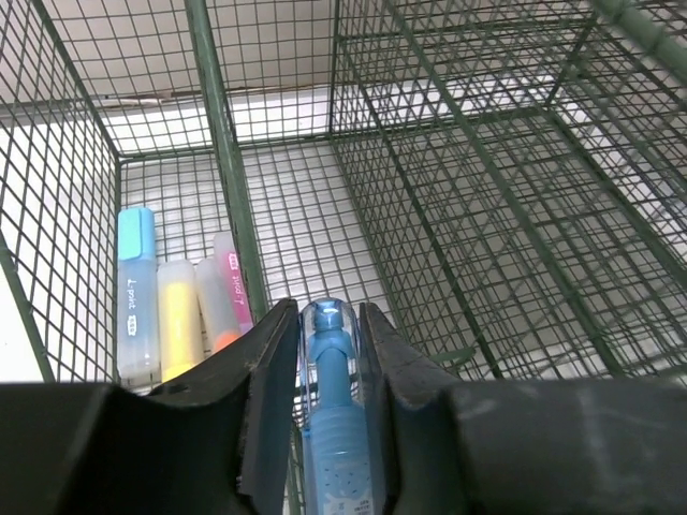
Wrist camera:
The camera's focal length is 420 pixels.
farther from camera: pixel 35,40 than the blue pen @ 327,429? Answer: Yes
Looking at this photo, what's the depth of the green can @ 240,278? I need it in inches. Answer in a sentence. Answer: I can't answer that: there isn't a green can in the photo.
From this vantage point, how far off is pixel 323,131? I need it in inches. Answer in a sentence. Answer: It's about 14.4 inches away.
